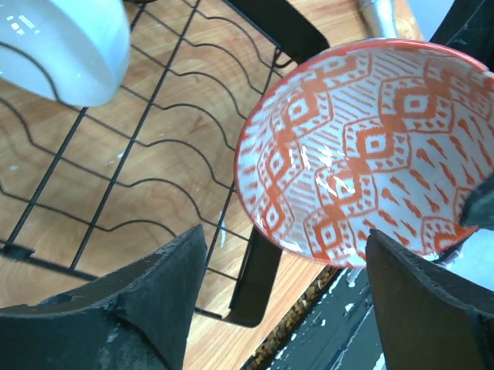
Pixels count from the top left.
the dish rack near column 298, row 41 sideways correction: 1 cm to the right
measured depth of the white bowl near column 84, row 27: 16 cm
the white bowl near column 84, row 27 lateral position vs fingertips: 10 cm to the left
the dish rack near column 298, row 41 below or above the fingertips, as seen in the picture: above
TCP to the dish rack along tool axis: 27 cm
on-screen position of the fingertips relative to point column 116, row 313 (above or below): above
